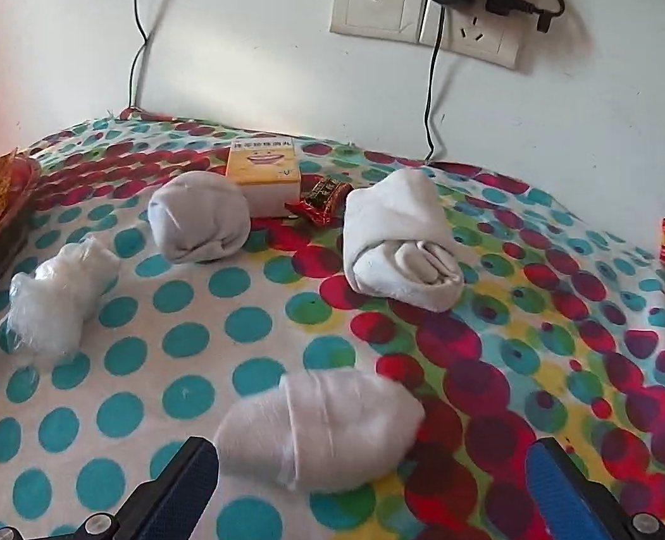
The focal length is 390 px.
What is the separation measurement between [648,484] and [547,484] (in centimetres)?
10.4

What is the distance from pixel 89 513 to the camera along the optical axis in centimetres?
11.0

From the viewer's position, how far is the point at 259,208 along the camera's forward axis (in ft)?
0.847

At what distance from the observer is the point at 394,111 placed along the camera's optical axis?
34.7 centimetres

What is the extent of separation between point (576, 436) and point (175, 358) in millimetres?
195

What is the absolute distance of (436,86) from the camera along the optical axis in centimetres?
31.6

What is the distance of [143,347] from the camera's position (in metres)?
0.176

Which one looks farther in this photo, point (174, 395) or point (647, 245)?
point (647, 245)

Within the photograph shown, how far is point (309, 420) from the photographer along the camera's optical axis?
11.7cm

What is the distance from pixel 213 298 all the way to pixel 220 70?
1.029 ft

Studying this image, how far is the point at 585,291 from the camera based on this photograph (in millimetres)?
229

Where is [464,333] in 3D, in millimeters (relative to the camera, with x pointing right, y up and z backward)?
(69, -32, -192)

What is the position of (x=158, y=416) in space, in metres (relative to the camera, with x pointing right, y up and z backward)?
(-0.077, -0.060, -0.148)

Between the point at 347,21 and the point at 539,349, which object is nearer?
the point at 539,349

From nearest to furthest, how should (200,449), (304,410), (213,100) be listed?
(200,449)
(304,410)
(213,100)

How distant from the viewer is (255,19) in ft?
1.116

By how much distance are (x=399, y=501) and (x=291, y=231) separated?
7.03 inches

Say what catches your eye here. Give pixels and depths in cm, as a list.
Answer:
- red candy wrapper [326,196]: 26.0 cm
- rolled white sock [316,428]: 11.5 cm
- polka-dot cloth [57,472]: 12.0 cm
